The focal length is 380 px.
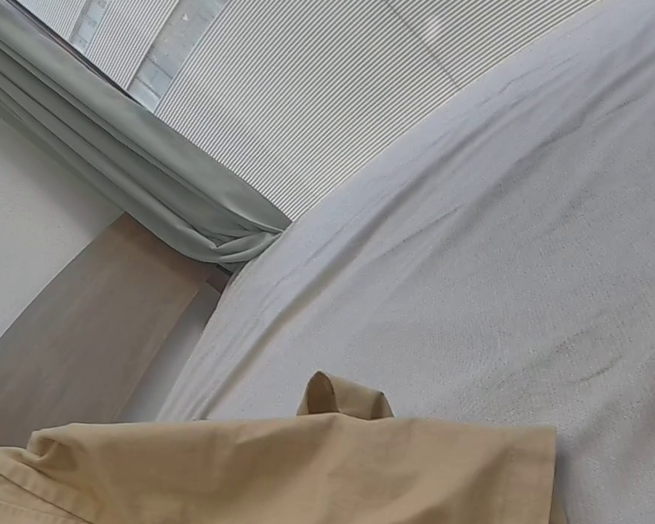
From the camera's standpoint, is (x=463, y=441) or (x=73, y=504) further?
(x=73, y=504)

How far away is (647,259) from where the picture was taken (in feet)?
0.635

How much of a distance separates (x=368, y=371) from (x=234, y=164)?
1.223 meters

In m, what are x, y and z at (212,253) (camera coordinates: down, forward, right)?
(-0.038, 1.361, -0.402)

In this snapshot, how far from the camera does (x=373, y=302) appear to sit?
0.441 meters

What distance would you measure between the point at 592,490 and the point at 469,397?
0.106m

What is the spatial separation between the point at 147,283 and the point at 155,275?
0.162ft

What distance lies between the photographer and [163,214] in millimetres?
1302

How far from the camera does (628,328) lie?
0.173 meters

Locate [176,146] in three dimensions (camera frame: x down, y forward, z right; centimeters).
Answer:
(-39.3, 126.9, -49.7)

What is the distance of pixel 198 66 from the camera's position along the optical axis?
1246 mm

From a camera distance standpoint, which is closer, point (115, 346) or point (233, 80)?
point (115, 346)

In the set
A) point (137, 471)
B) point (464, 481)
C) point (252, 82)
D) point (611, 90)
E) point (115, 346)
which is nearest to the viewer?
point (464, 481)

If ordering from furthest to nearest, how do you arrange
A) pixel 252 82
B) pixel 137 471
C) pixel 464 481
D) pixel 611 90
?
pixel 252 82
pixel 611 90
pixel 137 471
pixel 464 481

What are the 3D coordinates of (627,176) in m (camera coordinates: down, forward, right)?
(-0.081, 0.261, 0.236)

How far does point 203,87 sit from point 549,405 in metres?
1.399

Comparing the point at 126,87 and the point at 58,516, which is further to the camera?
the point at 126,87

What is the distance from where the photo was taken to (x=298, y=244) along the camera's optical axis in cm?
103.1

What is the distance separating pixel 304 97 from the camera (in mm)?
1243

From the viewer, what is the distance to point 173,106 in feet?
4.383

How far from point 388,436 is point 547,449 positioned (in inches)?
2.97

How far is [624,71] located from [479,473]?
51.4cm

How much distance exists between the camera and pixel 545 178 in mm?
351
